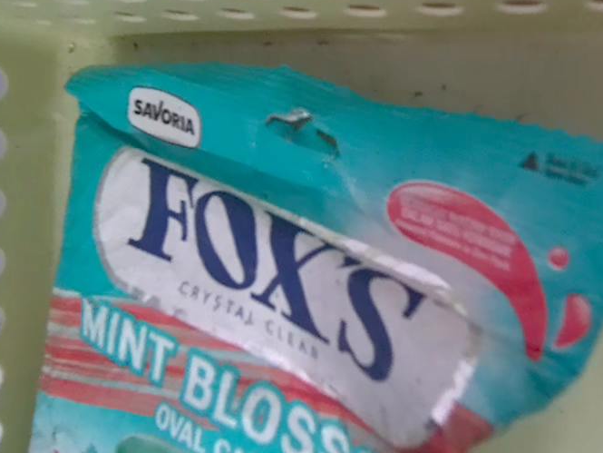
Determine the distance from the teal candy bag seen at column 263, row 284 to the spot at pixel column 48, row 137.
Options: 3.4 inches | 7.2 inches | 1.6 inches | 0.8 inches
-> 3.4 inches
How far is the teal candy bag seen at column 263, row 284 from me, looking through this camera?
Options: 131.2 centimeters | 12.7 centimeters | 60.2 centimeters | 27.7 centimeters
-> 12.7 centimeters
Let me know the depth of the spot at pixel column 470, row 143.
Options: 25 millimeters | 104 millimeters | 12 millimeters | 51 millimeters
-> 104 millimeters
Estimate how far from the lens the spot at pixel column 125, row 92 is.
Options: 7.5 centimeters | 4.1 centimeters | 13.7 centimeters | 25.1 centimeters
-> 13.7 centimeters
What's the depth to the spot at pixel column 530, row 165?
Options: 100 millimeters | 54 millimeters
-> 100 millimeters
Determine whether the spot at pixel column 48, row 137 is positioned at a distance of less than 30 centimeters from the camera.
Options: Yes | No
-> Yes
